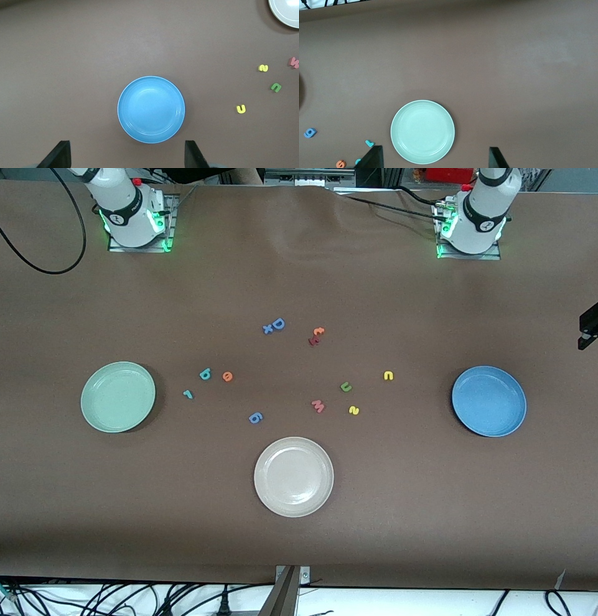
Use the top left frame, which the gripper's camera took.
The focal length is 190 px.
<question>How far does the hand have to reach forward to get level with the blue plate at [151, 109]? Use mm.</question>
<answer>410</answer>
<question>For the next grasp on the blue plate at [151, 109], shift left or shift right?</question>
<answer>right</answer>
